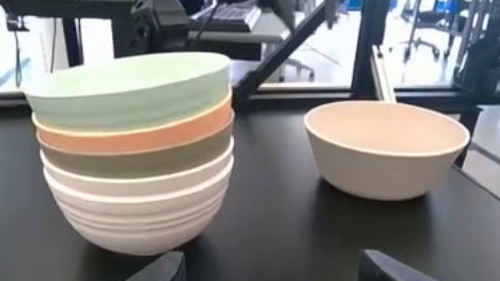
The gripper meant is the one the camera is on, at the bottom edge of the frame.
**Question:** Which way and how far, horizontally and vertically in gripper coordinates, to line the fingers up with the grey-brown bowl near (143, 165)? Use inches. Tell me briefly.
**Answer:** Go 3 inches to the left and 1 inch down.

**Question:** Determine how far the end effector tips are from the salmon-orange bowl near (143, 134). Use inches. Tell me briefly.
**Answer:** 8 inches in a straight line.

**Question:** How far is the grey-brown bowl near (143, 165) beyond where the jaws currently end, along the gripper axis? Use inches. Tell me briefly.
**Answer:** I'd say 7 inches.

